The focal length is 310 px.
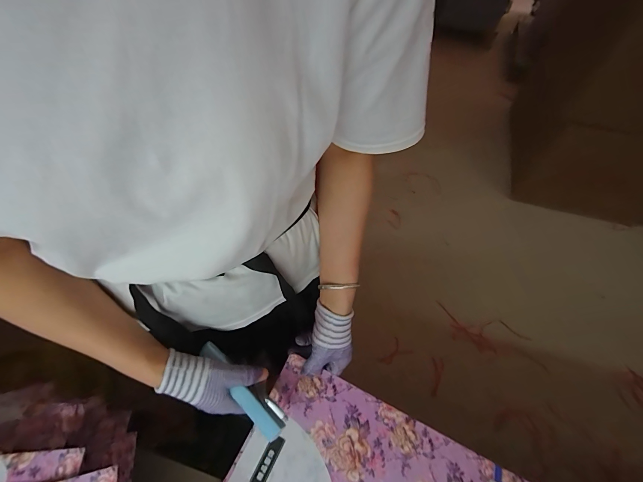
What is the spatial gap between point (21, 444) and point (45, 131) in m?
0.419

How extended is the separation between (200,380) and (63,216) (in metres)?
0.253

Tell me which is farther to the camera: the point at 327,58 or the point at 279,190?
the point at 279,190

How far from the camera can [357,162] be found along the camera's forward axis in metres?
0.394

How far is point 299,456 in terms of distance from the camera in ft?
1.353

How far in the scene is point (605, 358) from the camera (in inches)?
52.05

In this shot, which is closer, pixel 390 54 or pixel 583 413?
pixel 390 54

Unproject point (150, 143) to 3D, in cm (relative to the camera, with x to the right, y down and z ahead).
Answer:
(-9.9, -5.6, 17.6)

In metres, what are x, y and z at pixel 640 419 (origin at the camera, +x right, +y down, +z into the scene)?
(1.167, 0.654, 1.119)

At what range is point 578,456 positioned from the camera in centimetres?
107.8

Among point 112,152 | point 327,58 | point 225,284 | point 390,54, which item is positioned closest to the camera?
point 112,152

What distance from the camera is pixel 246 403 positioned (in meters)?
0.384

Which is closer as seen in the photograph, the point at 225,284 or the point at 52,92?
the point at 52,92

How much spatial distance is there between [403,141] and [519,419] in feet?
4.221

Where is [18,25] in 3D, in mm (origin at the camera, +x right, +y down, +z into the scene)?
(-123, -87, 124)

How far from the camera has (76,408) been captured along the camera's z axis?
403 mm

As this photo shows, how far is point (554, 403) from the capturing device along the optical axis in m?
1.147

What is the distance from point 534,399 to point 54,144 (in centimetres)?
151.4

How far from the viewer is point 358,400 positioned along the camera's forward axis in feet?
1.448

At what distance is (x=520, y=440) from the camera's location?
3.574 feet

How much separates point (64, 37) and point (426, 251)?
1.546m

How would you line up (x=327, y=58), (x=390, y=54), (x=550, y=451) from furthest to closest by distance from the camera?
(x=550, y=451) → (x=390, y=54) → (x=327, y=58)

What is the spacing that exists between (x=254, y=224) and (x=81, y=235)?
11.7 cm
